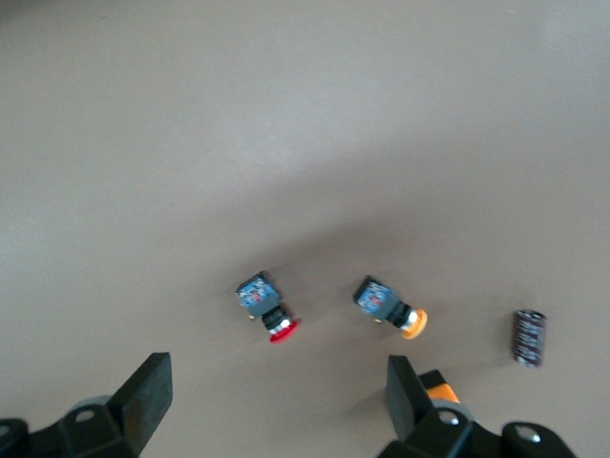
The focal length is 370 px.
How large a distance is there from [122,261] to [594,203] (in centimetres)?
55.1

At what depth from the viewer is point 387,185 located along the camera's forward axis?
415 mm

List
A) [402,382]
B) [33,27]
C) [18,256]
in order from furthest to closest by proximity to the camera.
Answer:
[18,256]
[33,27]
[402,382]

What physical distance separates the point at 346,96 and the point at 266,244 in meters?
0.186

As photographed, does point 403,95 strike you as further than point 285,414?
No

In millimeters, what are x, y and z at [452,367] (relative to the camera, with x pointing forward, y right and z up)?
(461, 182, -172)

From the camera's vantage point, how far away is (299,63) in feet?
1.273

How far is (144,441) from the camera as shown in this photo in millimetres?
124

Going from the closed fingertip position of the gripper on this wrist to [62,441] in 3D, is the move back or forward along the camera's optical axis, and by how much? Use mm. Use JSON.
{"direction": "back", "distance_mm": 66}

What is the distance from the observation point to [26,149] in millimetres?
402

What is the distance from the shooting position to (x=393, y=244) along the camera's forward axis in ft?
1.405

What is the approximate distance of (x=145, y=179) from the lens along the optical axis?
1.346ft

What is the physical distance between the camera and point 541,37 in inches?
15.19

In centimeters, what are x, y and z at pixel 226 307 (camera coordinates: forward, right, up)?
(44.2, -9.7, -9.2)

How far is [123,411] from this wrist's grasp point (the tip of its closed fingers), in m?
0.069

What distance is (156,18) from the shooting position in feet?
1.239

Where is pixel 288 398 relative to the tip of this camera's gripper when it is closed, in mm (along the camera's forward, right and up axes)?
(303, -14, -153)

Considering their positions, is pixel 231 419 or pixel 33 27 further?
pixel 231 419

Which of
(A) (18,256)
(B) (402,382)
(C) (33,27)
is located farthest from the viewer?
(A) (18,256)

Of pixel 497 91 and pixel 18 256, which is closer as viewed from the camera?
pixel 497 91

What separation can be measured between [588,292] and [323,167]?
1.167 ft

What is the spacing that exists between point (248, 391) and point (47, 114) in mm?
395

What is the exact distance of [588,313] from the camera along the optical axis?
44.9 cm

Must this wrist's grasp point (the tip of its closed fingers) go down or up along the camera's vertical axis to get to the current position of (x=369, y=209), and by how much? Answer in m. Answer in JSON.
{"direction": "up", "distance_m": 0.084}

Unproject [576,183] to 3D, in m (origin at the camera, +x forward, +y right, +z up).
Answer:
(0.417, 0.307, 0.053)

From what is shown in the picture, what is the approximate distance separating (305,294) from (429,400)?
1.073 ft

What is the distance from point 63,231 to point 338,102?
1.130ft
